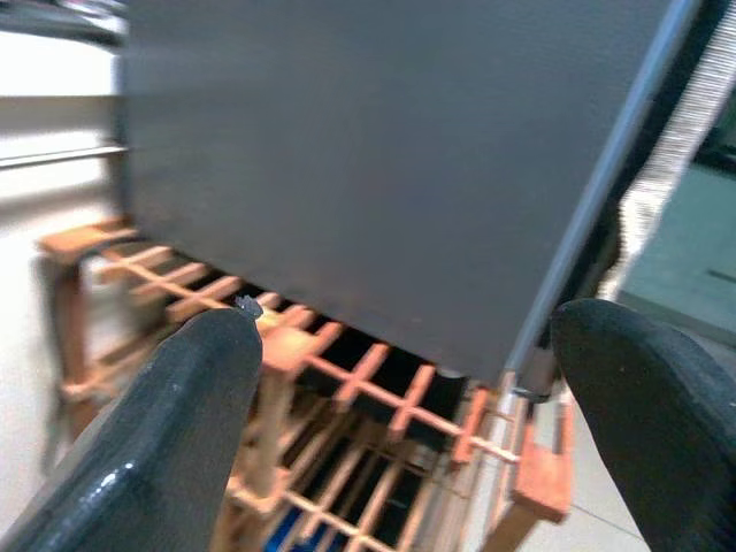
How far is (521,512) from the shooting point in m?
0.313

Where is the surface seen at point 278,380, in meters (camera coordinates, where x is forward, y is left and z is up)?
(0.348, 0.071, -0.078)

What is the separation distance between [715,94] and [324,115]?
0.246 m

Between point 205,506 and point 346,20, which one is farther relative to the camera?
point 346,20

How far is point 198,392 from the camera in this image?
0.067m

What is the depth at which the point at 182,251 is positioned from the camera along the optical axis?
1.478 feet

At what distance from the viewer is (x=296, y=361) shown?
35.2 centimetres

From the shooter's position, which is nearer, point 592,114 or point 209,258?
point 592,114

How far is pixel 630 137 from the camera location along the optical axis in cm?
27.4

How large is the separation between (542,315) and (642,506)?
0.906 ft

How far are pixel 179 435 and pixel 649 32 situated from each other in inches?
12.09

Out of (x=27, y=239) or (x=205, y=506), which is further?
(x=27, y=239)

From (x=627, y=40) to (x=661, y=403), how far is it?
0.867ft

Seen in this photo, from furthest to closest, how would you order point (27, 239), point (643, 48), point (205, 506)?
point (27, 239), point (643, 48), point (205, 506)

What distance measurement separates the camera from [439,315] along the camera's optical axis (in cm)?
36.4

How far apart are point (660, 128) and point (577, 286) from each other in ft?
0.370

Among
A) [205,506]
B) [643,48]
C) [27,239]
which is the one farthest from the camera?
[27,239]

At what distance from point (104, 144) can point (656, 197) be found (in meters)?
0.470

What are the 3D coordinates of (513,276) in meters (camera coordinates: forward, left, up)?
(0.333, -0.102, 0.000)

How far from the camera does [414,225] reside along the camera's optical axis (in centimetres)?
34.5

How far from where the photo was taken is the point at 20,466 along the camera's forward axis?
49.6 centimetres

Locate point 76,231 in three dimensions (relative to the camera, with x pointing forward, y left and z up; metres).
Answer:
(0.434, 0.282, 0.043)

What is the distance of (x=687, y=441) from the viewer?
0.063 metres
